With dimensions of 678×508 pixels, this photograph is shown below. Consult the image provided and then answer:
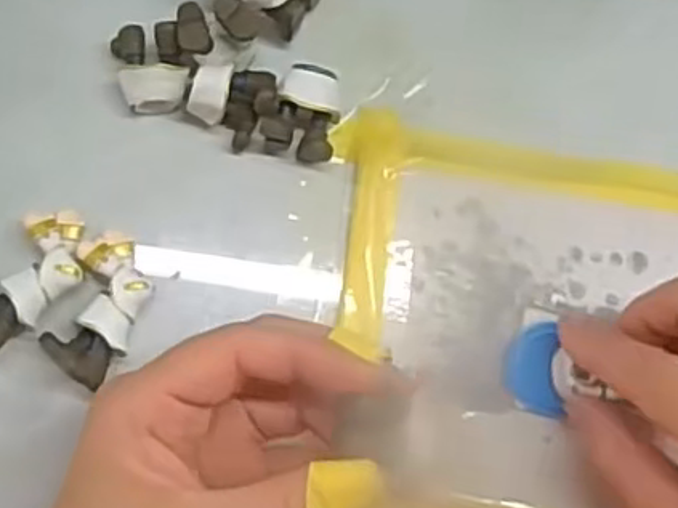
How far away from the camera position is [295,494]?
0.243 metres

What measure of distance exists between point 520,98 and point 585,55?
0.029 m

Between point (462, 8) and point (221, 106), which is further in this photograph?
point (462, 8)

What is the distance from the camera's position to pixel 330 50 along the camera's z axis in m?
0.329

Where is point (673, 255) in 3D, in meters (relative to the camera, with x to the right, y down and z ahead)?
(0.113, 0.001, 0.327)

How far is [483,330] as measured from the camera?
1.046ft

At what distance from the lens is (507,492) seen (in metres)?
0.311

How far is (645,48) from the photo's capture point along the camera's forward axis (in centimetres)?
34.3

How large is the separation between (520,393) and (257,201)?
0.109 m

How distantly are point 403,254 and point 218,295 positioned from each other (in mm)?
64

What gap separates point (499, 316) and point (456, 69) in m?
0.089

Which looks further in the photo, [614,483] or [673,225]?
[673,225]

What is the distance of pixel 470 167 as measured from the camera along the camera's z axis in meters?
0.330

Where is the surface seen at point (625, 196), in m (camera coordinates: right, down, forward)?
(0.099, -0.020, 0.333)

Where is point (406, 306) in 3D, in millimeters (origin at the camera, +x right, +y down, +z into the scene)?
(22, 18, 316)

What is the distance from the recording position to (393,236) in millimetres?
319

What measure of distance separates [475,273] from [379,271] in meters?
0.033

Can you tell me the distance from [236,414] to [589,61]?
179 mm

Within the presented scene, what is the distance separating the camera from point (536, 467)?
311 mm

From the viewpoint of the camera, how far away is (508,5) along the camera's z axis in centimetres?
34.5
